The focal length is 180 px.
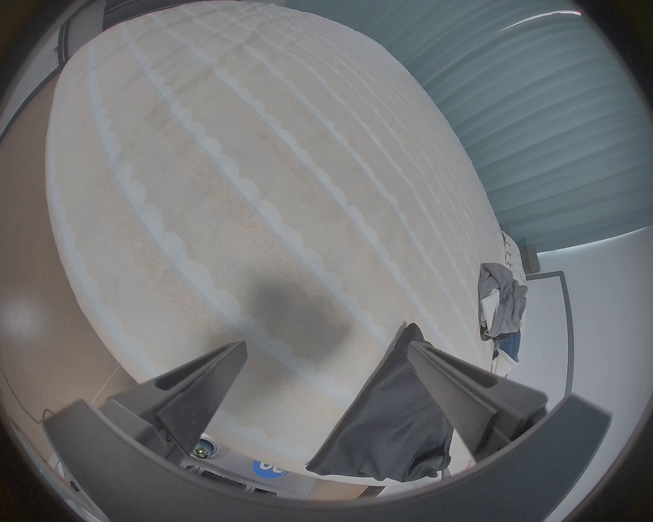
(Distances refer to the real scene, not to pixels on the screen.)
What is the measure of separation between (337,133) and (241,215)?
0.18m

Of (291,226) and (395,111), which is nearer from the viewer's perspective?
(291,226)

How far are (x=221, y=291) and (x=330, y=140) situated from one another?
0.21 meters

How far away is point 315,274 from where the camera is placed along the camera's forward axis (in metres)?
0.16

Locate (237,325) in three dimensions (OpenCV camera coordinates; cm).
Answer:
(-6.6, 4.8, 12.1)

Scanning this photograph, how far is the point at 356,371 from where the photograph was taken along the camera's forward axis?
16.8cm

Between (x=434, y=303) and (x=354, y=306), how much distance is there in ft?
0.57

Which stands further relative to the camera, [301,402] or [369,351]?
[369,351]

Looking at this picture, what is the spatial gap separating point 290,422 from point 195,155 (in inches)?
9.89

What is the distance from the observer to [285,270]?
148 millimetres

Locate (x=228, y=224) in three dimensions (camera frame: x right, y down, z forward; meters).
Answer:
(-0.077, -0.029, 0.129)

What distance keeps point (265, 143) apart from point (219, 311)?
0.533ft

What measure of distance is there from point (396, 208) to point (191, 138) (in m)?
0.26

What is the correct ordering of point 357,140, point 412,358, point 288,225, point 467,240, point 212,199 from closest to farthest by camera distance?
point 412,358, point 212,199, point 288,225, point 357,140, point 467,240

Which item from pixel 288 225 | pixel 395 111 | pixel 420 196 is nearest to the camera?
pixel 288 225

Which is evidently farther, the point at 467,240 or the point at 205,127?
the point at 467,240

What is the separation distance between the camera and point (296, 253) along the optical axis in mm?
155

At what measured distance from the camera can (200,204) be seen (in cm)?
11.9

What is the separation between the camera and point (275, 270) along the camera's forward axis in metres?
0.14

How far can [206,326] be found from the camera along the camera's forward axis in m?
0.11

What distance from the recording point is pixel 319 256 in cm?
16.7

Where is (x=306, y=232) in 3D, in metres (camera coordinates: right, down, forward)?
(-0.017, -0.027, 0.163)

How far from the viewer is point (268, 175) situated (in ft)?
0.50
